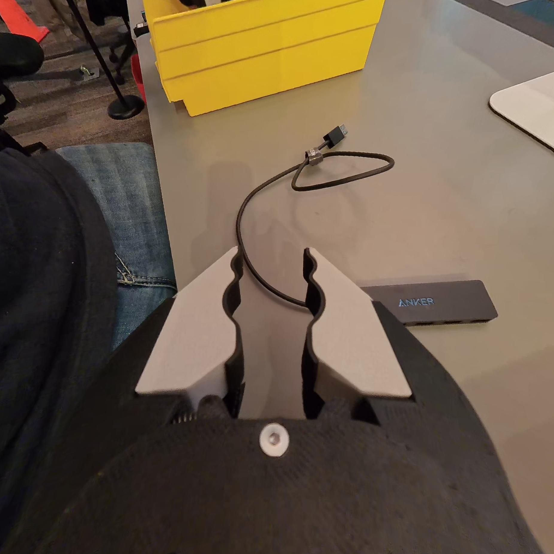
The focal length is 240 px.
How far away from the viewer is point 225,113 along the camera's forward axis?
33.2cm

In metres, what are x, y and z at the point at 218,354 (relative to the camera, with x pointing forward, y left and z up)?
(0.072, 0.017, -0.023)

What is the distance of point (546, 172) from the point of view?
0.25 m

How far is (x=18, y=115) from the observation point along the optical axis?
174.5 cm

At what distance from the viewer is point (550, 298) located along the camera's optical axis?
0.19m

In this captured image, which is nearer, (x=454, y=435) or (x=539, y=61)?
(x=454, y=435)

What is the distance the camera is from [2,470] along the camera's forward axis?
0.16 m

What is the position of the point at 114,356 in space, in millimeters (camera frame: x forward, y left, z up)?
(70, 48, -23)

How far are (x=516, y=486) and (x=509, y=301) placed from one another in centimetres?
12.0

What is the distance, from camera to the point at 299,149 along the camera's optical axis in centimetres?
28.8

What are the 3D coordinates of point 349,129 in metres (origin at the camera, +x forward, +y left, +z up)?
(0.298, -0.089, 0.183)

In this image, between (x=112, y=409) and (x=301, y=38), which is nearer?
(x=112, y=409)

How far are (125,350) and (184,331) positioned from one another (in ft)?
0.06

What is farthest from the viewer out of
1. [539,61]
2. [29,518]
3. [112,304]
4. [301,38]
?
[539,61]

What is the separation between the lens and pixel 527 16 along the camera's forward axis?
15.46 inches

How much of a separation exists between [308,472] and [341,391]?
0.03 metres

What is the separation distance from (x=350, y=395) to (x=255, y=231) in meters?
0.19

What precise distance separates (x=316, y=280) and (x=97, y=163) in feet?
1.14

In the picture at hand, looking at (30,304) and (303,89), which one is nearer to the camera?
(30,304)

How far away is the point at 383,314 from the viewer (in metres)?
0.09

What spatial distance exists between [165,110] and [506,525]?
46.6 centimetres

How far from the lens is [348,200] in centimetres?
24.8

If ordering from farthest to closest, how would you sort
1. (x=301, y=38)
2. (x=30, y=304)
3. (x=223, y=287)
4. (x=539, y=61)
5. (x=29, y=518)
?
(x=539, y=61), (x=301, y=38), (x=30, y=304), (x=223, y=287), (x=29, y=518)
